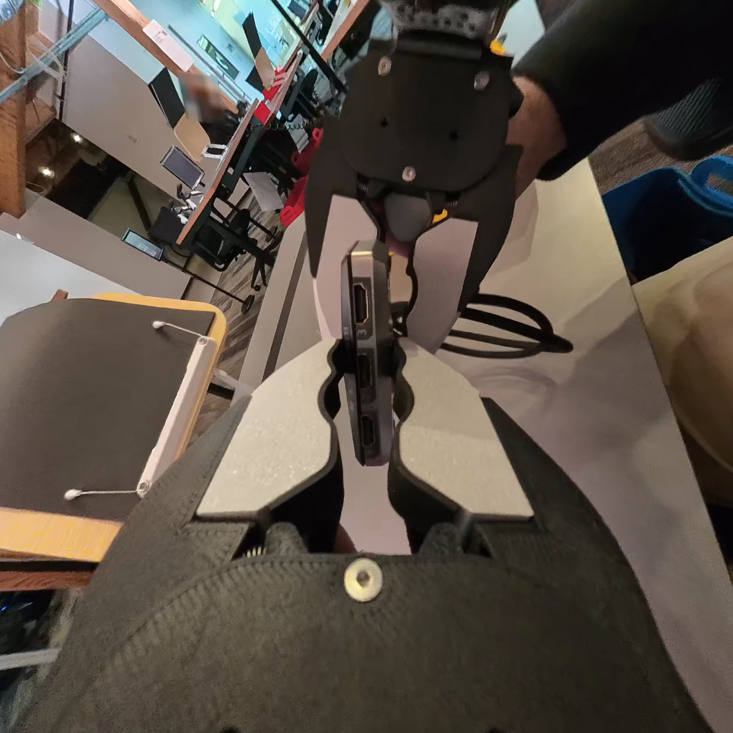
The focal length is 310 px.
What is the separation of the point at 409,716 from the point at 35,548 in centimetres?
49.1

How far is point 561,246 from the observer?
11.74 inches

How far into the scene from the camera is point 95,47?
4.653 m

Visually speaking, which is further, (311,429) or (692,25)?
(692,25)

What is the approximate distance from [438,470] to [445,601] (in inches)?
1.08

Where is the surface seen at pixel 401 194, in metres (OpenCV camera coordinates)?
(0.017, -0.086, 0.154)

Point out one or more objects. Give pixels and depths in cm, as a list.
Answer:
- grey bench [555, 396]: 25.0 cm

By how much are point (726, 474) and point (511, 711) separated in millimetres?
305

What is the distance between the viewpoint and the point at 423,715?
0.121 feet

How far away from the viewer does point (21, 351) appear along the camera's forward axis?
17.83 inches

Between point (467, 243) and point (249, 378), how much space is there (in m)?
0.677

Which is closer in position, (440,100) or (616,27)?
(440,100)

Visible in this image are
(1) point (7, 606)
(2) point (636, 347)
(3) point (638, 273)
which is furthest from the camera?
(1) point (7, 606)

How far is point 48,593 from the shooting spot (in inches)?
172.50

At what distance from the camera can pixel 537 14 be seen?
1.546ft

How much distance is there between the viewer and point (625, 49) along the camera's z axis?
0.156m

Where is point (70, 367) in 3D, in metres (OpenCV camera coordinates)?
(-0.409, 0.002, 0.425)

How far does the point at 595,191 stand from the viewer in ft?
0.969
